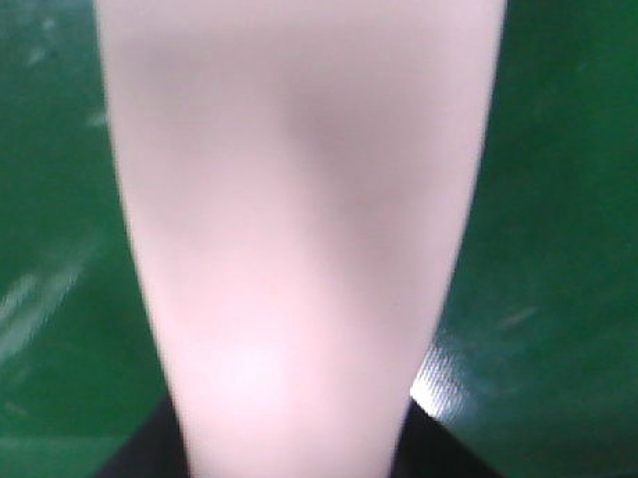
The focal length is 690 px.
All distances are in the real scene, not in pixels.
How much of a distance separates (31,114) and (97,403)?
0.070 meters

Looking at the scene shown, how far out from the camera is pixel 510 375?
0.161 metres

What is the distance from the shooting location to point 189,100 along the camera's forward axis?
0.072m

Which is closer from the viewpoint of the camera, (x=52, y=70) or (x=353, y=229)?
(x=353, y=229)

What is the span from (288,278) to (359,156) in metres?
0.016

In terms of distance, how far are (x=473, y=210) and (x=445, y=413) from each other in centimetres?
5.1

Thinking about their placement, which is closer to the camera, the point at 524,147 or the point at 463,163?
the point at 463,163

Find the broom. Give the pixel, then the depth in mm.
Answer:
(292,195), 73 mm

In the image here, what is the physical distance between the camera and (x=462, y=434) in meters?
0.166

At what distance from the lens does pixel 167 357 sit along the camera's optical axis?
0.269ft

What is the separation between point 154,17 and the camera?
0.070m

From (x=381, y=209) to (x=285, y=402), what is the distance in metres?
0.028

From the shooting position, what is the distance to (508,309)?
154 mm

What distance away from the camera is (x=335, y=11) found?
0.068m

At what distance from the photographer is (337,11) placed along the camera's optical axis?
0.068 meters

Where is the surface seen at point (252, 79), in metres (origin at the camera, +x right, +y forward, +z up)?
(-0.007, 0.069, 0.016)

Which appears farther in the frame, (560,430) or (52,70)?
(560,430)

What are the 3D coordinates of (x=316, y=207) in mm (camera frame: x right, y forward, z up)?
(0, 74, 3)
